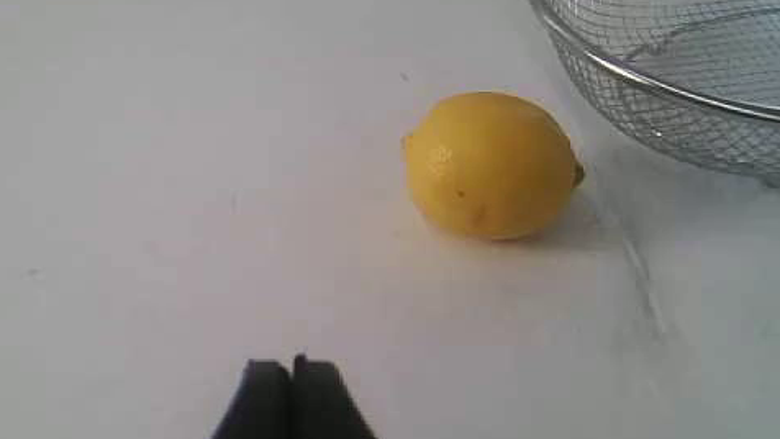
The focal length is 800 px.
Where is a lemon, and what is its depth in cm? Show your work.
Pixel: (492, 164)
Endpoints: (405, 166), (582, 166)
Span in the image = 582 - 405 = 177 px
Actual span ~ 6.3 cm
Distance from the camera = focal length * actual span / span in the image = 800 * 6.3 / 177 = 28.5 cm
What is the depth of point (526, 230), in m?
0.295
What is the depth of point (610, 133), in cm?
36.1
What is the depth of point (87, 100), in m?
0.405
